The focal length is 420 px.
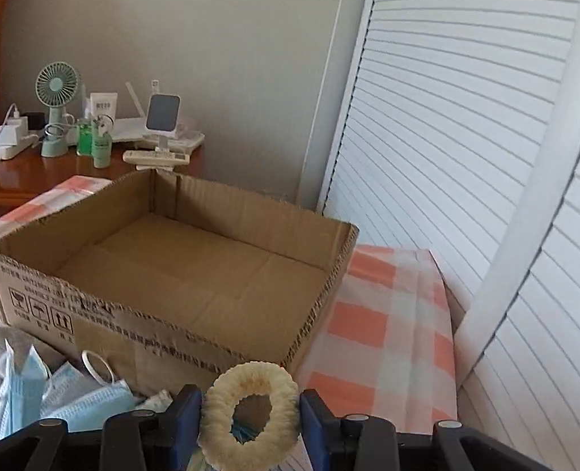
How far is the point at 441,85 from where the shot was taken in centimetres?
59.7

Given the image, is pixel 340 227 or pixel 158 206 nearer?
pixel 340 227

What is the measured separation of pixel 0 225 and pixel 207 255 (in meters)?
0.273

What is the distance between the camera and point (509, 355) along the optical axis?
35.4cm

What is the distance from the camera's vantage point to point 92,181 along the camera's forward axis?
0.601 m

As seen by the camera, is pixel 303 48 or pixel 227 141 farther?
pixel 227 141

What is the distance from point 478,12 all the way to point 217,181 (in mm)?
808

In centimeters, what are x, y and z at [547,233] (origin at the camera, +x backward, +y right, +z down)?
(-32.9, 23.0, -1.1)

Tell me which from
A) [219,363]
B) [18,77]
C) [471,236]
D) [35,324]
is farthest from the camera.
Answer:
[18,77]

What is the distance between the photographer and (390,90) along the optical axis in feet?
2.590

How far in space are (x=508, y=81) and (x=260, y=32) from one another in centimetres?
69.2

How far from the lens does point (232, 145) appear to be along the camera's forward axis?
1100mm

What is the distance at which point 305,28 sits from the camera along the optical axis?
972mm

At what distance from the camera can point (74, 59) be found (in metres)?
0.908

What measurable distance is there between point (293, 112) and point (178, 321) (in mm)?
839

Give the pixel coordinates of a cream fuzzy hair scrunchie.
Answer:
(249, 429)

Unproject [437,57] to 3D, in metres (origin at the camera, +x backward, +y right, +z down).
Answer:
(-0.614, 0.239, -0.293)

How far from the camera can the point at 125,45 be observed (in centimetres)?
92.1
